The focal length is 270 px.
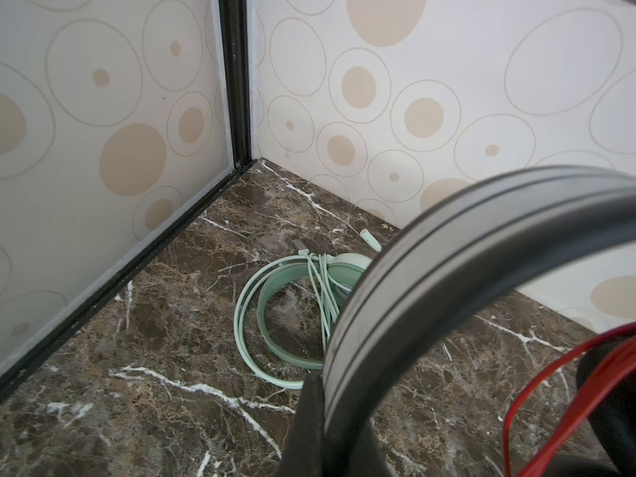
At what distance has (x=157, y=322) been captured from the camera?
0.375 m

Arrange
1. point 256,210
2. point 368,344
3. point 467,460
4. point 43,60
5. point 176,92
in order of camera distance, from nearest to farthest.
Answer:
point 368,344
point 43,60
point 467,460
point 176,92
point 256,210

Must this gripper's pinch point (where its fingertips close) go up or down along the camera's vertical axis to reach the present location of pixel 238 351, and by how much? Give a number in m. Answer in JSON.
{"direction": "down", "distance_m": 0.094}

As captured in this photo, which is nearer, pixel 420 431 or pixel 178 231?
pixel 420 431

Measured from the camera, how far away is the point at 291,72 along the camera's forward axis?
45.7cm

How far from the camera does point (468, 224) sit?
0.059 m

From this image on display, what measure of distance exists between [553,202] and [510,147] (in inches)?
16.49

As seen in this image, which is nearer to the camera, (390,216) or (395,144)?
(395,144)

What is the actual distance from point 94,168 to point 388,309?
0.433 meters

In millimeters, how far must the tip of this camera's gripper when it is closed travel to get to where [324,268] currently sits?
286

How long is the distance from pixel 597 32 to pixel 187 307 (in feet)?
1.904

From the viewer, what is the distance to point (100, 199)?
1.244 ft

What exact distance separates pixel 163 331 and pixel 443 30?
517mm

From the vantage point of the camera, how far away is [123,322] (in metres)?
0.368

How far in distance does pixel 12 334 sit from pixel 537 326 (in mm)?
804

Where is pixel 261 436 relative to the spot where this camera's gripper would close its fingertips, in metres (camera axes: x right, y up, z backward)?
(-0.070, -0.172, -0.231)

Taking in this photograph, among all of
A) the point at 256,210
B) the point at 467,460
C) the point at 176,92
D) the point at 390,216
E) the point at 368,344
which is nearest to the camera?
the point at 368,344

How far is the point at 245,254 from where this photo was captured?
0.458 m

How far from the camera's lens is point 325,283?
1.210 feet

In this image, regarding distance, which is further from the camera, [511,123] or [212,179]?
[212,179]

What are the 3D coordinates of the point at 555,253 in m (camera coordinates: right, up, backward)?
(0.042, -0.003, -0.046)

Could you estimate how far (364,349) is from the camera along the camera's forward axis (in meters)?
0.060

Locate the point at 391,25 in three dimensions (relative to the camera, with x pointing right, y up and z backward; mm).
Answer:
(99, 264, -351)

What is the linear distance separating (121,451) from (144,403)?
44 millimetres

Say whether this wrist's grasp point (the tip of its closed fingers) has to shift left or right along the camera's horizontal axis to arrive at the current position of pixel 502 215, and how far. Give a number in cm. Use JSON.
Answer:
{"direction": "right", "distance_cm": 3.6}

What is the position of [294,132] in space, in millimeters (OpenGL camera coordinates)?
(-46, 196, -534)

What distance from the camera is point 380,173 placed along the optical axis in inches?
19.85
